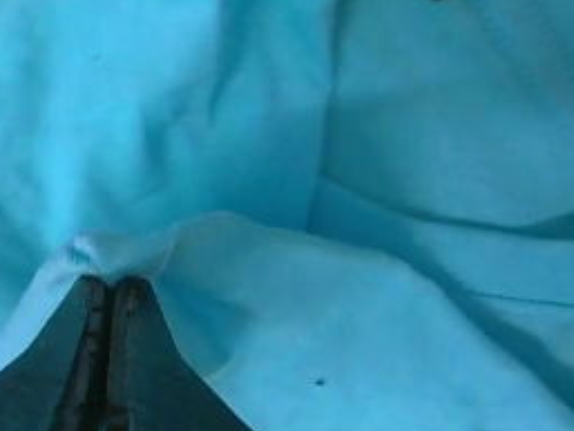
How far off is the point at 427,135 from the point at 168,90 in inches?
2.29

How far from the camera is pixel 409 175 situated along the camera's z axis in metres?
0.205

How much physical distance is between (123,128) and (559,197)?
0.320 feet

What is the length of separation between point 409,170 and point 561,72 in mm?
37

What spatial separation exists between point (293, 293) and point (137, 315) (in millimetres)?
83

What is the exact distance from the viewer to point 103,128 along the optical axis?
200mm

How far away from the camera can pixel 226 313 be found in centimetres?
19.5

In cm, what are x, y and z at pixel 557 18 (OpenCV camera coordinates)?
(5.5, -4.0, 18.9)

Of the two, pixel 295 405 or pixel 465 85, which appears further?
pixel 295 405

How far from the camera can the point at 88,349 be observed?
105mm

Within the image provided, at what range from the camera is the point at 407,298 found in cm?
20.6

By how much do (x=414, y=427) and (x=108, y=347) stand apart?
5.03 inches

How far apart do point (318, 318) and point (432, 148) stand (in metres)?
0.046

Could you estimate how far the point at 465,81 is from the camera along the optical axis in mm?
196

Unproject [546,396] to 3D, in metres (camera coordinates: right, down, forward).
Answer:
(0.058, 0.041, 0.211)

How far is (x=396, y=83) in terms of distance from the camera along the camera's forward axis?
0.648 ft

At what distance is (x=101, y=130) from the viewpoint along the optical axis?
0.200 metres

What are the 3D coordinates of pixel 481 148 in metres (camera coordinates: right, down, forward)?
(0.042, -0.015, 0.201)

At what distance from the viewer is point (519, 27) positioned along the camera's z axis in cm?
19.0
